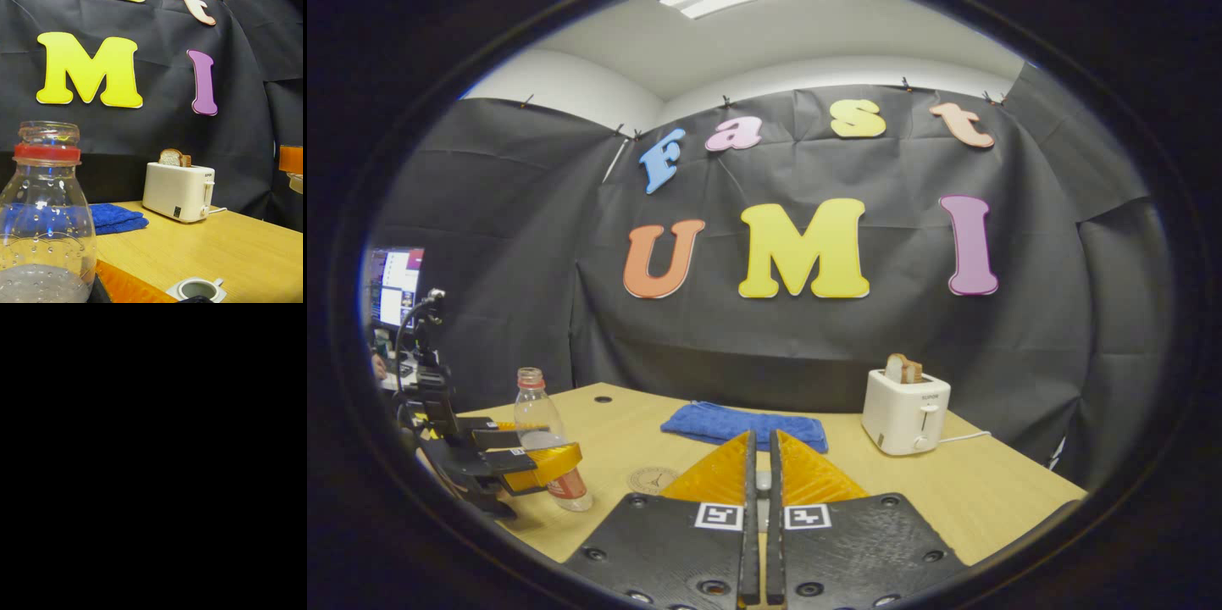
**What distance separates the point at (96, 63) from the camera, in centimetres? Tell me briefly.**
It's roughly 64.8 cm from the lens.

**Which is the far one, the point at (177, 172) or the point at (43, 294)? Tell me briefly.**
The point at (177, 172) is more distant.

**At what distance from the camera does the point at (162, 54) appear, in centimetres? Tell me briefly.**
Roughly 79.9 cm from the viewpoint.

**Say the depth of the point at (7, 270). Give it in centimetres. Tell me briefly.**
Maybe 6.6 cm.

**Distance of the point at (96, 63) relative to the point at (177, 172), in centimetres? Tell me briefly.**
Straight line: 43.8 cm.

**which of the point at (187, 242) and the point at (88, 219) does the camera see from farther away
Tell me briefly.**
the point at (187, 242)

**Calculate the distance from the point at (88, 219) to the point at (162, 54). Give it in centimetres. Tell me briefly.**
84.0 cm

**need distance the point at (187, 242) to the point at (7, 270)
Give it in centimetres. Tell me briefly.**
Roughly 42.0 cm in a straight line.

